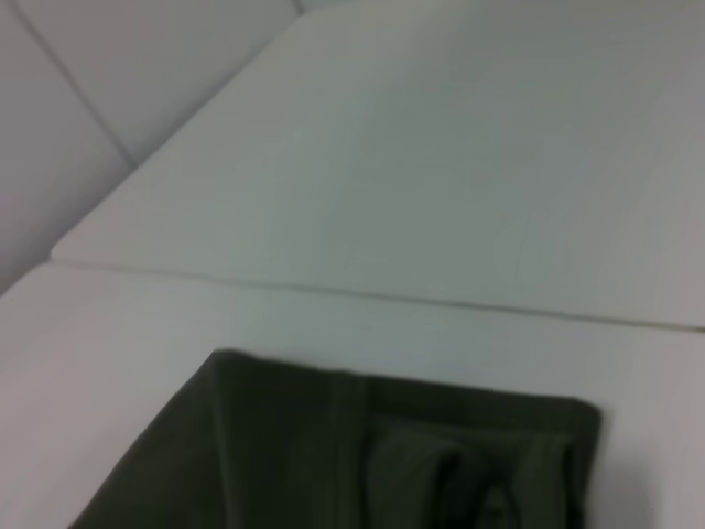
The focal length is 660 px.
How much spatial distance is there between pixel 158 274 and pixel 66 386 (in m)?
0.133

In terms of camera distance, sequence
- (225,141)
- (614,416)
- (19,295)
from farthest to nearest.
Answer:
1. (225,141)
2. (19,295)
3. (614,416)

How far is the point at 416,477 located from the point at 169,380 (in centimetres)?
26.8

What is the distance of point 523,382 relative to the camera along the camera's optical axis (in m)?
0.370

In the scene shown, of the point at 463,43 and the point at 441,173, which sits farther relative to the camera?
the point at 463,43

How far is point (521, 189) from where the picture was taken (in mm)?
508

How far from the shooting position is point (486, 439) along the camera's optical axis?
31.2cm

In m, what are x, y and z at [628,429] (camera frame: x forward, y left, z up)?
(0.324, -0.130, -0.078)

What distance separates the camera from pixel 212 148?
835mm

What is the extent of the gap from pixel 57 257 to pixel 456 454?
0.619 m

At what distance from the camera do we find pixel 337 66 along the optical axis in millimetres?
874

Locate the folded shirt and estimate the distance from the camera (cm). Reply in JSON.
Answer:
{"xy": [332, 451], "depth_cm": 31.8}

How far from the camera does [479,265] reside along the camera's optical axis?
18.09 inches

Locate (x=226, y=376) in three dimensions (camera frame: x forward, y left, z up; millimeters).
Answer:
(359, 71, -59)

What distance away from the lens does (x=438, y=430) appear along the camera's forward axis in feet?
1.071

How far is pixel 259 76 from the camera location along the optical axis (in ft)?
3.194

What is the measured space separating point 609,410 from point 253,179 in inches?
18.82

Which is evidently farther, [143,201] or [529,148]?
[143,201]
